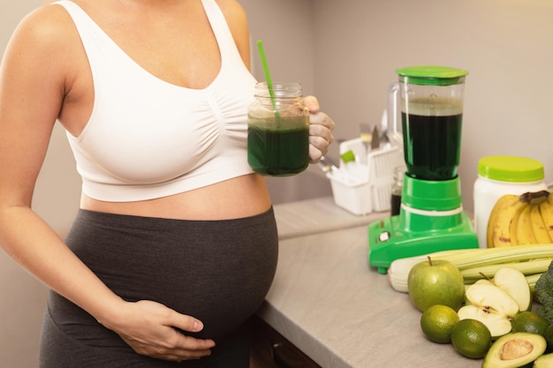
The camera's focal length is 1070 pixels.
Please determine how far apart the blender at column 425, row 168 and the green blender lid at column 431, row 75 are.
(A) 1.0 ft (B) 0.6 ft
B
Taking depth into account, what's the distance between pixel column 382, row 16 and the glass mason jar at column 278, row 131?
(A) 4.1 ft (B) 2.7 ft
B
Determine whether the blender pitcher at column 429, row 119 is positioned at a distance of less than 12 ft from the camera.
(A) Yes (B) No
A
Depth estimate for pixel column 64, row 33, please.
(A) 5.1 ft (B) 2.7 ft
A
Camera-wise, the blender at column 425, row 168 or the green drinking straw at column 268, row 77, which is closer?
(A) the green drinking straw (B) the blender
A
